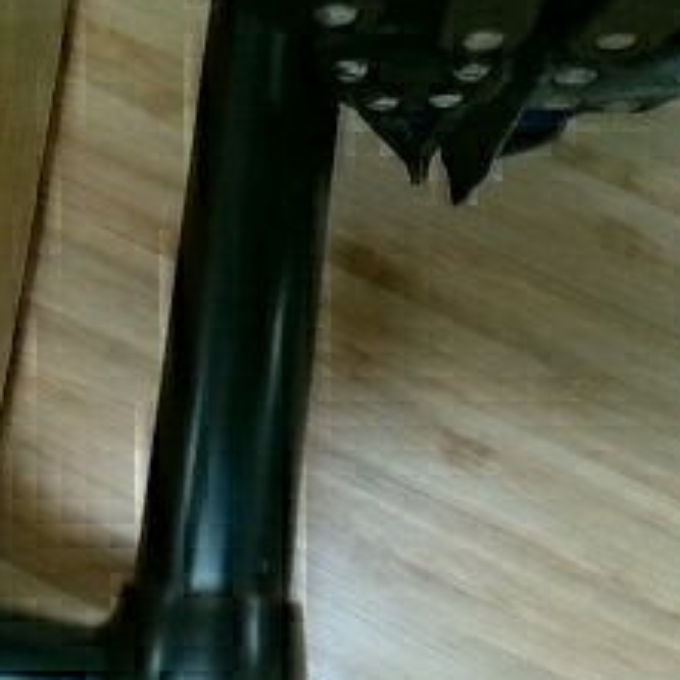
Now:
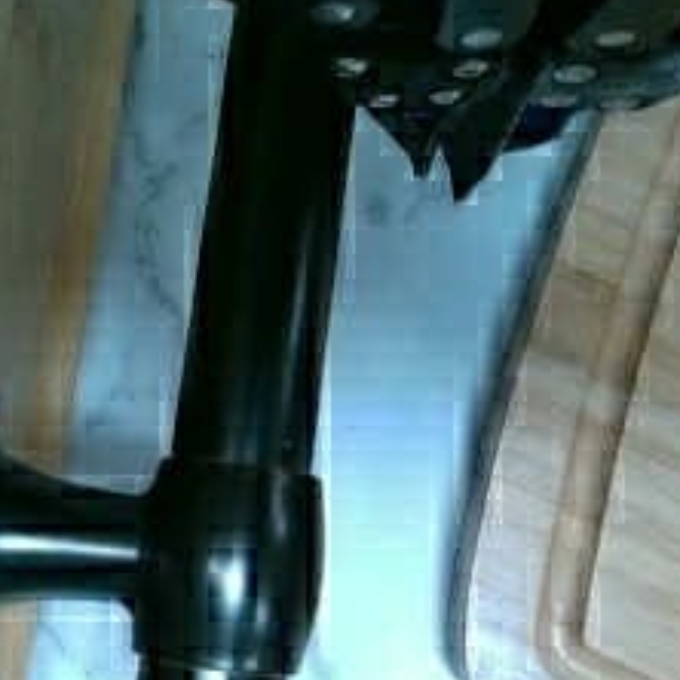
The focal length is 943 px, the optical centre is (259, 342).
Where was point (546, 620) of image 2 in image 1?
out of view
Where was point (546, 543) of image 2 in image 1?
out of view
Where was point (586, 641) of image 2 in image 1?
out of view
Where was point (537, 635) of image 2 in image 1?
out of view
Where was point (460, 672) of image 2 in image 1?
out of view
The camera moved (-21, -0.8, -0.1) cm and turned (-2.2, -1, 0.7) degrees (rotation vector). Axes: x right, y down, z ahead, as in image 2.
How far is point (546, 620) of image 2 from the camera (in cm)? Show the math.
Same point in image 1: out of view, so can't triangulate
Estimated depth ≈ 20.8 cm
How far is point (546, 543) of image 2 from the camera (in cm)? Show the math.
Same point in image 1: out of view, so can't triangulate
Estimated depth ≈ 21.0 cm
